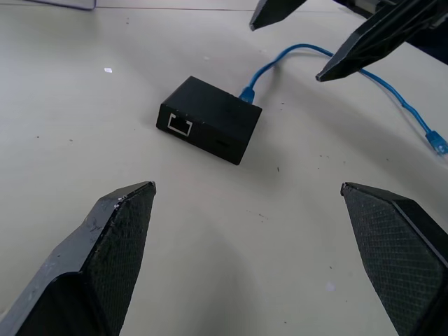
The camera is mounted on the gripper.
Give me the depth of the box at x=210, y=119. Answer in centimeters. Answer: Approx. 16.5 centimeters
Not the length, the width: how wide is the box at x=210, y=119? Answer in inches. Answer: Approx. 2.1 inches
